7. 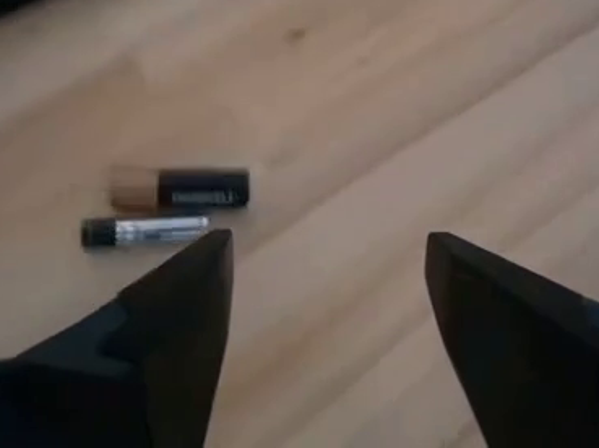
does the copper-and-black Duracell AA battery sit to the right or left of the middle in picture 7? Left.
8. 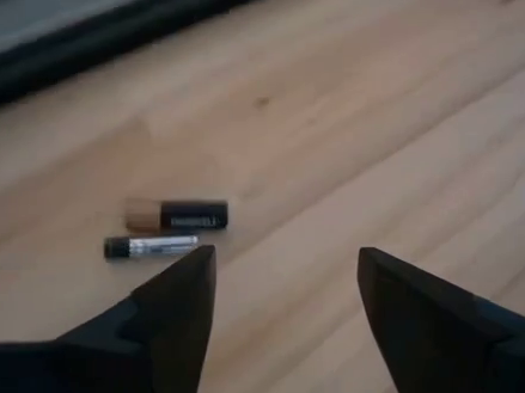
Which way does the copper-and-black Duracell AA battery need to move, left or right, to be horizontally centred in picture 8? Right.
